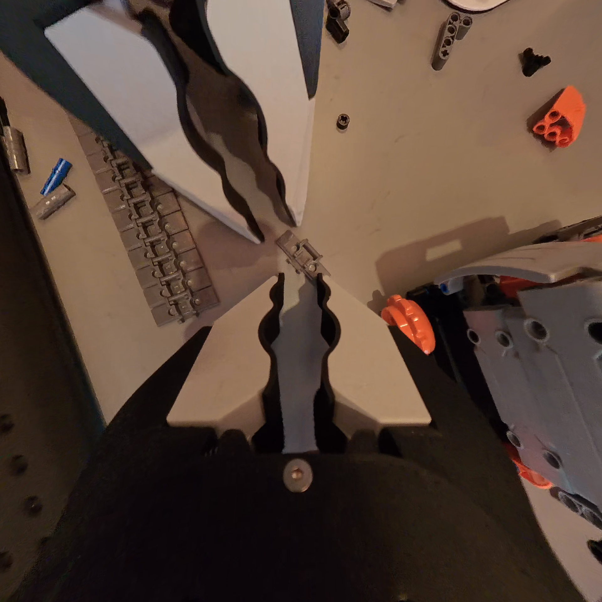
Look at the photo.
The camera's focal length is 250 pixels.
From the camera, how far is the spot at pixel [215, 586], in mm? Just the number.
37
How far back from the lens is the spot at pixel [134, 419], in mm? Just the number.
62
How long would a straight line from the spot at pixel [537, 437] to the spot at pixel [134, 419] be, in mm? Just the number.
142
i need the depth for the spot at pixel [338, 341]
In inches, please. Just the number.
3.4
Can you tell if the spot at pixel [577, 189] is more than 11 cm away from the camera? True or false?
True
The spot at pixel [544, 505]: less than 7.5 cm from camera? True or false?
False
